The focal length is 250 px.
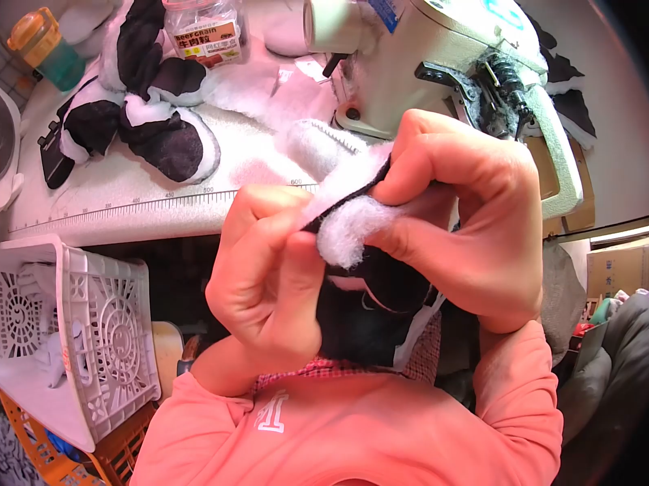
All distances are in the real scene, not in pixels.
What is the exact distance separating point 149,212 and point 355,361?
33.7 centimetres

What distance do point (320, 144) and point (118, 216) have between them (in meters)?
0.27

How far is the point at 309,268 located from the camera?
0.10 metres

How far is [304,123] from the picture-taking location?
0.614 ft

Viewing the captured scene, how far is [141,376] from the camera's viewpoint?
356 mm

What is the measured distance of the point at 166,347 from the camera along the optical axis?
0.43 m

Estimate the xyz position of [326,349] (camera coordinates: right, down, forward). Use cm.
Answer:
(0.6, 16.1, 35.3)

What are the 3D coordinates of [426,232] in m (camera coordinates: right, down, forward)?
(0.042, -0.004, 0.096)

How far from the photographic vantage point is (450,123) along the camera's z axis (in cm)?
9.0

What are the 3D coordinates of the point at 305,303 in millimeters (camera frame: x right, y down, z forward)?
(-8, 26, 106)

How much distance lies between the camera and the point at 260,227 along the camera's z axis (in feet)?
0.32

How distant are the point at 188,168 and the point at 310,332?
0.708 feet

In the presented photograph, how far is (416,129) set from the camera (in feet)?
0.31

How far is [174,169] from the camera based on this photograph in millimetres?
223

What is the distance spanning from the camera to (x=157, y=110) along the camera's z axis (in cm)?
20.4
